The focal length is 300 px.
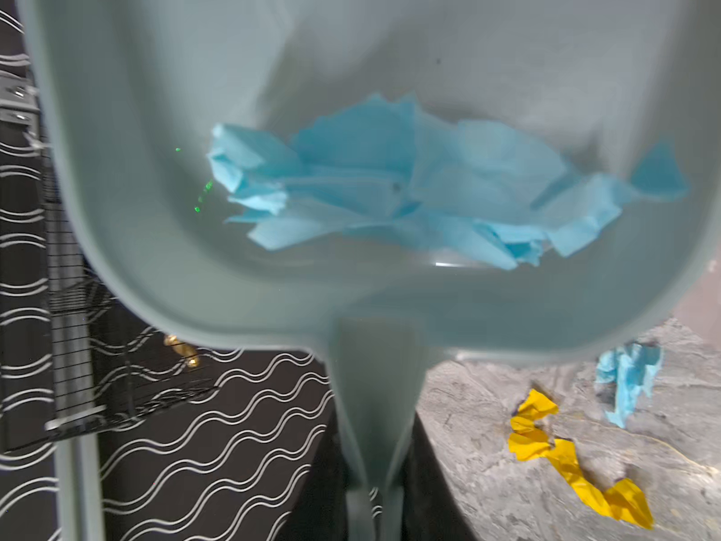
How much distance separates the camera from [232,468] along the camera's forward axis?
44.2cm

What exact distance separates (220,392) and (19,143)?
0.382 metres

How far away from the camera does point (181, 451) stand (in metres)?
0.413

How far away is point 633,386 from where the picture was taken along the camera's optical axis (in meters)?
0.268

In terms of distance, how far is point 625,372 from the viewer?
269 millimetres

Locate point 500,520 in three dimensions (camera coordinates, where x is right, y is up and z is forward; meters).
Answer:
(0.183, -0.302, 0.398)

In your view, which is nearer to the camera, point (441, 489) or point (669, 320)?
point (441, 489)

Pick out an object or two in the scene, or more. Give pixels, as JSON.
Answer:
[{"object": "pale dustpan", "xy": [281, 140]}]

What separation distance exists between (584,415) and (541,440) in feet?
0.186

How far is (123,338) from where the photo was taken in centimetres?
40.2

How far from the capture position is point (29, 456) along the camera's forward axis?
1.094 ft

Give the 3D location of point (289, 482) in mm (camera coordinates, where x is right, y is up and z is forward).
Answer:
(-106, -301, 485)

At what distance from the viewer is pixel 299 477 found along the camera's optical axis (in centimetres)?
49.5

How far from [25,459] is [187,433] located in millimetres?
141

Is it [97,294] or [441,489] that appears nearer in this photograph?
[441,489]

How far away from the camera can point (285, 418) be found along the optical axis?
1.651ft

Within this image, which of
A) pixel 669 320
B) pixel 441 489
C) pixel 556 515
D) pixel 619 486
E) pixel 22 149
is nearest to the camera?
pixel 441 489

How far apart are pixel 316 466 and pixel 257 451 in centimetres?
46.3
